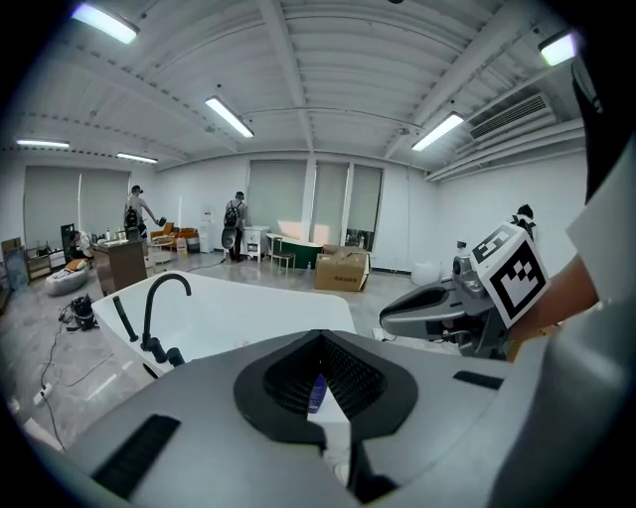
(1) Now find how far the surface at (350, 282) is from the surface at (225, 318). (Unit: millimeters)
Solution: 1895 millimeters
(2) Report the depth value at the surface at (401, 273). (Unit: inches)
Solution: 145.4 inches
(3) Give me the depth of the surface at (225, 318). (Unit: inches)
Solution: 36.3 inches
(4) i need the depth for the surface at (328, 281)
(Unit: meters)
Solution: 2.415 meters
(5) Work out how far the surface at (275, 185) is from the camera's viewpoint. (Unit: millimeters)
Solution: 3596 millimeters
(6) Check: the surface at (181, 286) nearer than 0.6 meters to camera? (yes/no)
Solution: no
